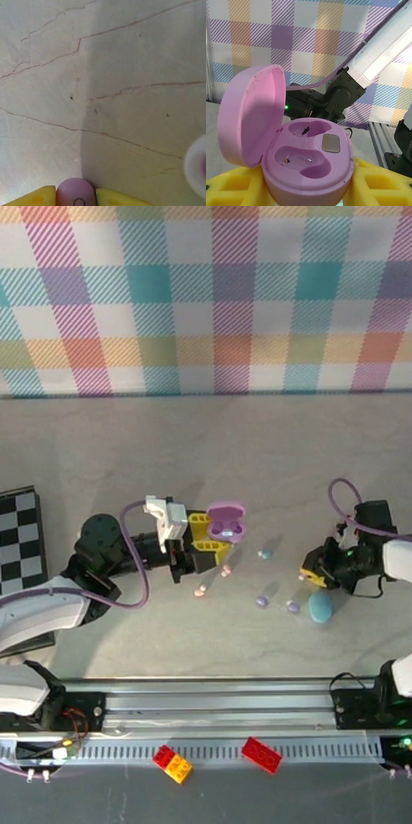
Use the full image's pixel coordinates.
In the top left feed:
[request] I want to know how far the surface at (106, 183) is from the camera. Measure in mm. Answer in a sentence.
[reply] I'd say 87 millimeters.
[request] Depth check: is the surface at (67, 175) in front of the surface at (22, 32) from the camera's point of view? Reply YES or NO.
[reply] NO
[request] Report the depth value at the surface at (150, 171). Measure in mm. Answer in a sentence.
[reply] The depth is 73 millimeters.
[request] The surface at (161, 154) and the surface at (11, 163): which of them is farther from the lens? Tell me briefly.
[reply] The surface at (11, 163).
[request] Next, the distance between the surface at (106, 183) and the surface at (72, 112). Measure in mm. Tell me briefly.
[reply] ~28 millimeters
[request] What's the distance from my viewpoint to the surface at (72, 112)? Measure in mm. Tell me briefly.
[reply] Close to 82 millimeters.
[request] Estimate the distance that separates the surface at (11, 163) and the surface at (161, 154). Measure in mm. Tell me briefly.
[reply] Estimated: 90 millimeters.
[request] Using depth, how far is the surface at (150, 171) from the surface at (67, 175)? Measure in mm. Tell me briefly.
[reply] Estimated: 41 millimeters.
